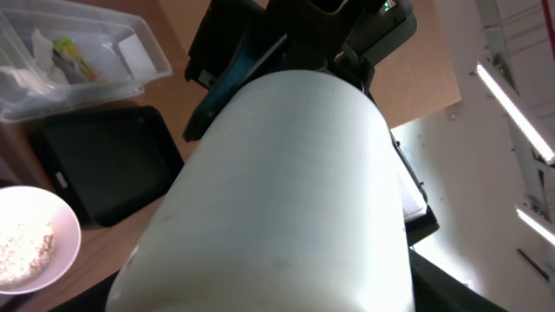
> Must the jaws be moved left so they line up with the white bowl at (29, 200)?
yep
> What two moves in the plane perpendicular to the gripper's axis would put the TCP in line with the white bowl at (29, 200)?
left: 30.9 cm, down: 12.9 cm
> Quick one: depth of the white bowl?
approx. 34.5 cm
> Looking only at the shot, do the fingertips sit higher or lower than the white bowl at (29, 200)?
lower
